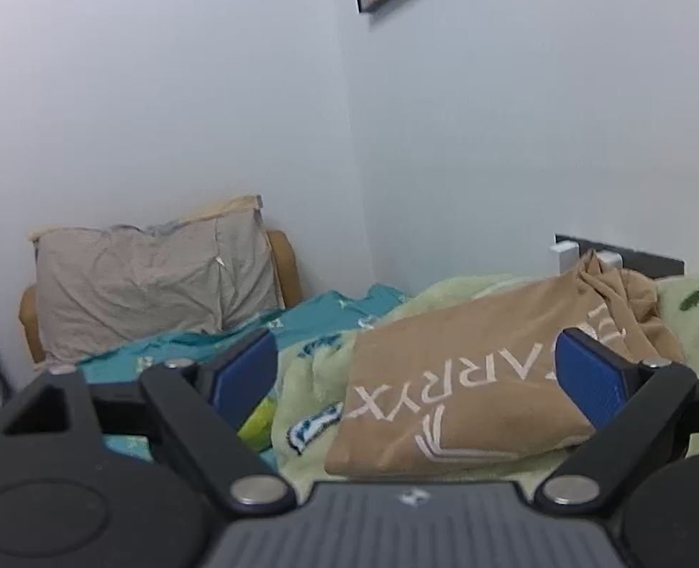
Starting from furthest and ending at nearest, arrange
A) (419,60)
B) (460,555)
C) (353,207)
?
1. (353,207)
2. (419,60)
3. (460,555)

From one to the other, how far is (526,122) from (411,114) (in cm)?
45.0

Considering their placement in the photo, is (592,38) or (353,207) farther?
(353,207)

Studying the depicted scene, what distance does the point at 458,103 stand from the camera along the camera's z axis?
3.248 ft

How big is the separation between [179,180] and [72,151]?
35.9 cm

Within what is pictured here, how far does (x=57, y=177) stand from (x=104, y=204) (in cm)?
18.0

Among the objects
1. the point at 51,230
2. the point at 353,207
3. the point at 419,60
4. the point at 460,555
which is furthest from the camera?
the point at 353,207

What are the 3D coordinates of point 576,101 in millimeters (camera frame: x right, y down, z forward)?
(320, -255, 677)

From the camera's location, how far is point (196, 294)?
1.392m

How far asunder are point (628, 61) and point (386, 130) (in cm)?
85.4

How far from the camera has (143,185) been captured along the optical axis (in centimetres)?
152.2

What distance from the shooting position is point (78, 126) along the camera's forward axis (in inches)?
56.63

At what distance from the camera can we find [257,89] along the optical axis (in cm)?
154.4

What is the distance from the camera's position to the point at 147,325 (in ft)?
4.449

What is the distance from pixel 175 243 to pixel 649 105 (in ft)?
4.087

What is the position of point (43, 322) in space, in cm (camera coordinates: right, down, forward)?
(-89.1, 13.8, 137.5)

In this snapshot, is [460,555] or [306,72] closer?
[460,555]

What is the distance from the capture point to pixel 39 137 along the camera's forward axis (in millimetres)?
1416

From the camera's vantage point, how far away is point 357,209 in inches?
66.53

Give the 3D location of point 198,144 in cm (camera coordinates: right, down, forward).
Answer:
(-46.3, -40.9, 153.7)

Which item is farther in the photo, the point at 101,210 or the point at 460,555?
the point at 101,210

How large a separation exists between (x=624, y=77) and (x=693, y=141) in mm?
133

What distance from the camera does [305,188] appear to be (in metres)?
1.640
